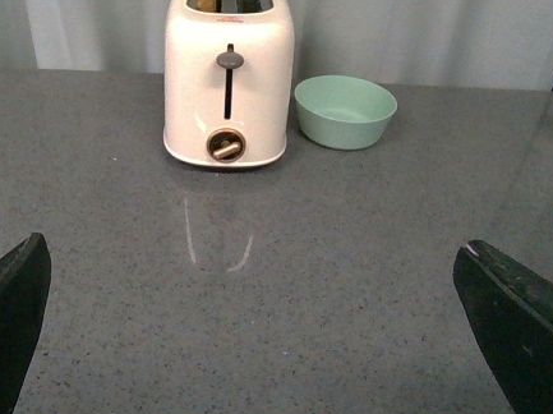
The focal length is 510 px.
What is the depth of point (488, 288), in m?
0.089
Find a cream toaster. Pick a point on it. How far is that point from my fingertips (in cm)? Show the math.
Where the fingertips would meet: at (247, 255), depth ≈ 10.2 cm
Cream toaster: at (230, 58), depth ≈ 45.6 cm
Ahead = object depth − fingertip depth = 45.6 − 10.2 = 35.4 cm
Right of the fingertips ≈ 1.6 cm
Down from the fingertips ≈ -10.1 cm
Total distance = √(ahead² + right² + down²) = √(35.4² + 1.6² + (-10.1)²) = 36.8 cm
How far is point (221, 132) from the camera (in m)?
0.507
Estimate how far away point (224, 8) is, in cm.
52.8
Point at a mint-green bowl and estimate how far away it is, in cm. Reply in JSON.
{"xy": [340, 122], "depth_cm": 56.0}
